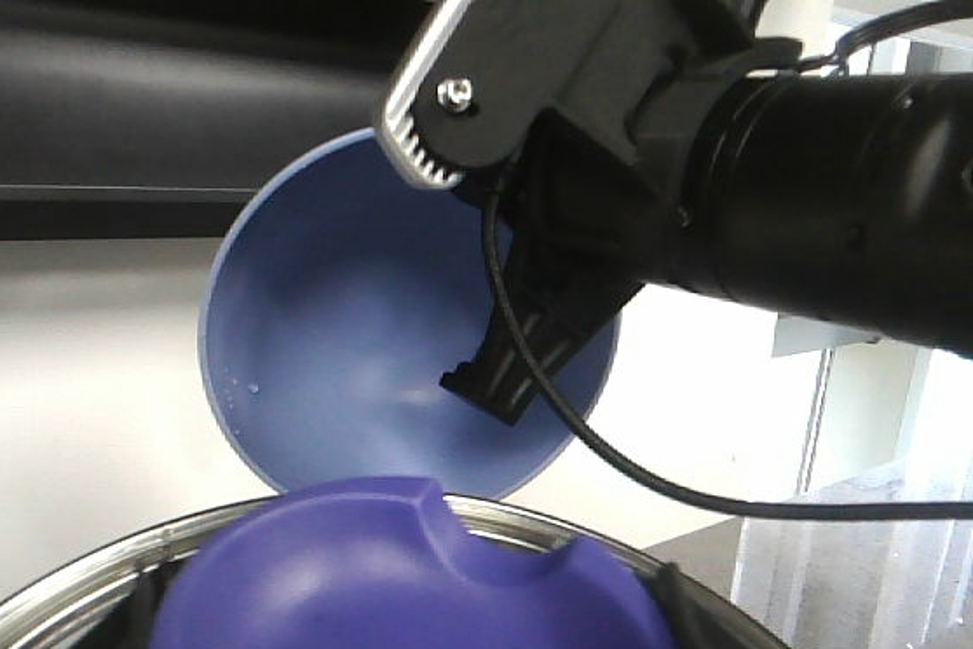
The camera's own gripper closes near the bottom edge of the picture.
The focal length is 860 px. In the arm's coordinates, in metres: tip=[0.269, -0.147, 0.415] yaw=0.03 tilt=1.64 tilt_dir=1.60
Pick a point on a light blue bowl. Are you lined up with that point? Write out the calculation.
Light blue bowl: pixel (351, 292)
Where the gripper would land if it went straight down: (413, 628)
Offset right in the image ~ -0.021 m
Offset up in the image ~ 0.216 m
Image right, in the arm's axes = (cos(yaw), sin(yaw)) = (cos(0.03), sin(0.03)) = (1.000, 0.030)
Image up, in the arm's axes = (-sin(yaw), cos(yaw)) = (-0.030, 1.000)
Move = offset right * image right + offset up * image up = -0.021 * (1.000, 0.030) + 0.216 * (-0.030, 1.000) = (-0.027, 0.215) m
New position = tip + move = (0.269, -0.147) + (-0.027, 0.215) = (0.242, 0.068) m
Length of the move = sqrt((-0.027)**2 + 0.215**2) = 0.217 m
Lined up (within 0.02 m)? 0.217 >= 0.02, so no
